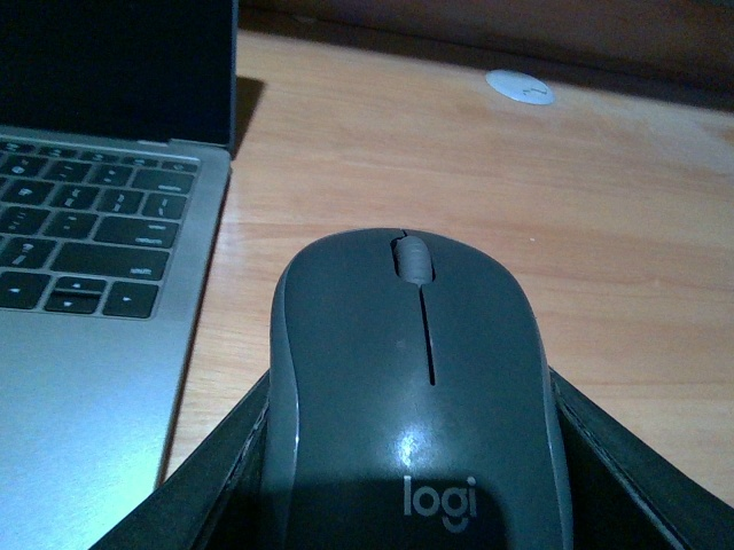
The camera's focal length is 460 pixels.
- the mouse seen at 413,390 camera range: 0.076 m
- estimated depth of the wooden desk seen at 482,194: 0.299 m
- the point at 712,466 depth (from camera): 0.183 m
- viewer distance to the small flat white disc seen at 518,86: 0.444 m
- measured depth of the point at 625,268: 0.267 m
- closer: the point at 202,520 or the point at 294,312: the point at 202,520
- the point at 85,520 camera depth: 0.119 m
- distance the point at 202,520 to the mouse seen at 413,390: 0.036 m
